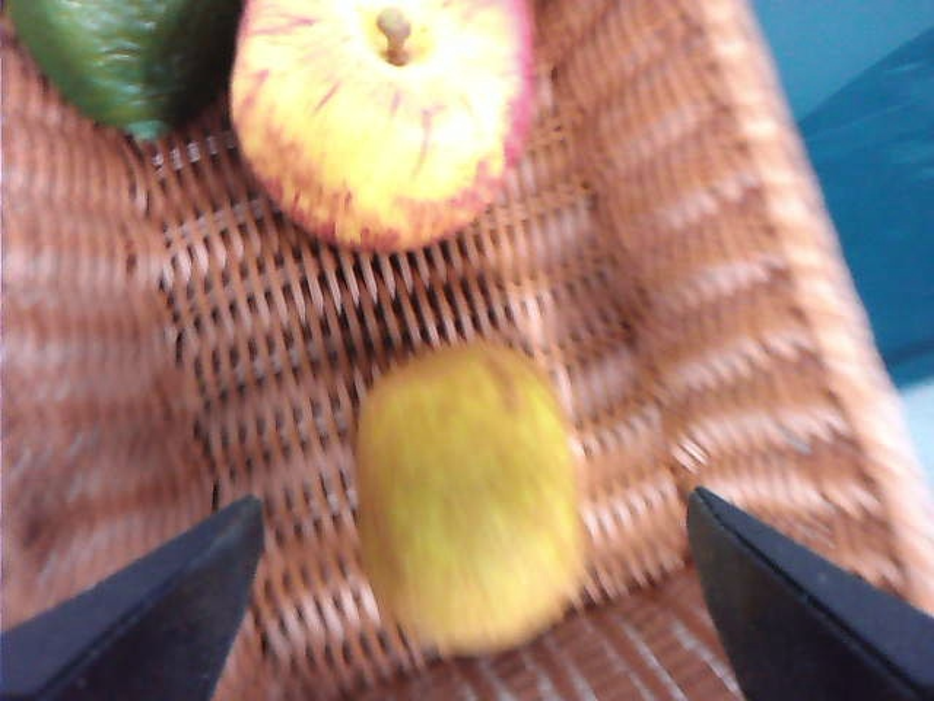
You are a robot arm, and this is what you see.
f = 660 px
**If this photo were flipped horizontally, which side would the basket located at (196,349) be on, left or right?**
Right.

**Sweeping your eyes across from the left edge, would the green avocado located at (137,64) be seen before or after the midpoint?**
Before.

